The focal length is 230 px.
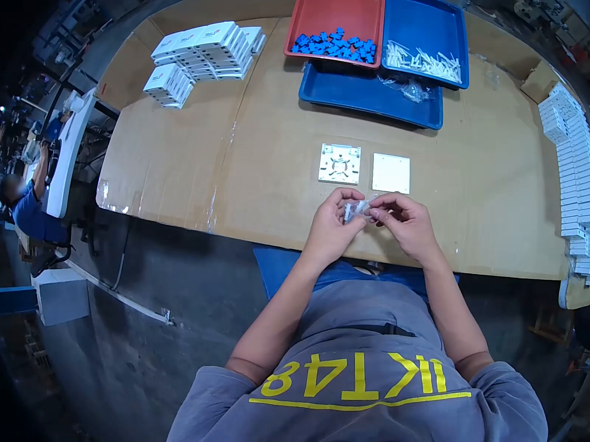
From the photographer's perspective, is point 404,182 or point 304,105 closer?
point 404,182

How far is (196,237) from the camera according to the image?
128.8 cm

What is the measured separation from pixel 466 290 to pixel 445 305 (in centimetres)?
128.6

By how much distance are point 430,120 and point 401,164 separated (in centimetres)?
15.2

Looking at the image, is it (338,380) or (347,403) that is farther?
(338,380)

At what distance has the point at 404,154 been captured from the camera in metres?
0.467

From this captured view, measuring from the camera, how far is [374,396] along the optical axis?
0.194m

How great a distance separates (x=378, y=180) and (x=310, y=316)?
0.317 metres

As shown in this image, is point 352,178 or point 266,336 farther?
point 352,178

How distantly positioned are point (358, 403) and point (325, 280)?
0.302 m

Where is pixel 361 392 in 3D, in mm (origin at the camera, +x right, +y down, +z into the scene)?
(70, 203, 202)

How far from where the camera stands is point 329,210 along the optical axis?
1.178 feet

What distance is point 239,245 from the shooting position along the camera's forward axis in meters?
1.228

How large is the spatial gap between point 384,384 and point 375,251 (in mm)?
295

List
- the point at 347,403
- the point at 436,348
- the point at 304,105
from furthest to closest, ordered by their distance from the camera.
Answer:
the point at 304,105
the point at 436,348
the point at 347,403

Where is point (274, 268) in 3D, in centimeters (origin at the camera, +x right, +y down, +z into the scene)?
(-5.0, 11.1, 53.1)

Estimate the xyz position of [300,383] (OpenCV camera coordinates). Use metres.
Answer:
(0.000, 0.200, 0.229)

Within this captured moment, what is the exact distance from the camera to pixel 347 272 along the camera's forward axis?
50.2 cm

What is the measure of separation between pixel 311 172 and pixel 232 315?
1055 millimetres

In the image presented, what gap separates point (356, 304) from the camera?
0.363 meters

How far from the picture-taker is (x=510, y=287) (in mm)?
871

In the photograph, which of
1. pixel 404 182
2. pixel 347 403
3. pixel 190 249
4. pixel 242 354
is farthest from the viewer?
pixel 190 249

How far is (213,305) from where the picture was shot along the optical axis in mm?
1251
